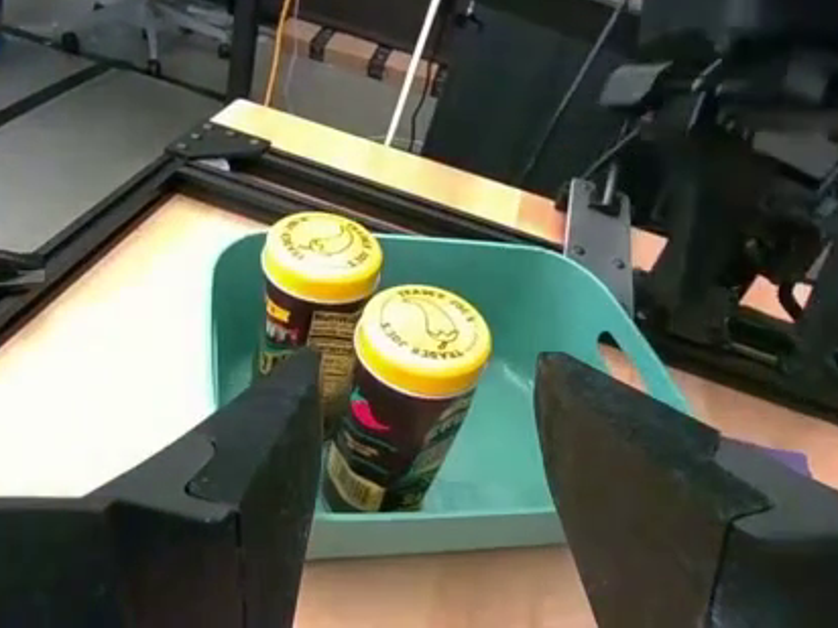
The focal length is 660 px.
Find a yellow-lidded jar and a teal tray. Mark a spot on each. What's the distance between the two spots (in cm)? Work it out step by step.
Yellow-lidded jar: at (422, 340), depth: about 23.5 cm
Teal tray: at (548, 305), depth: about 36.7 cm
Gap across the image: about 8.4 cm
Depth gap = 36.7 - 23.5 = 13.2 cm
Straight-line distance = sqrt(gap across the image^2 + depth gap^2) = sqrt(8.4^2 + 13.2^2) = 15.6 cm
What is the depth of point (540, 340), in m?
0.376
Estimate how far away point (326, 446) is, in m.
0.298
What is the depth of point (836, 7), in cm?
20.4
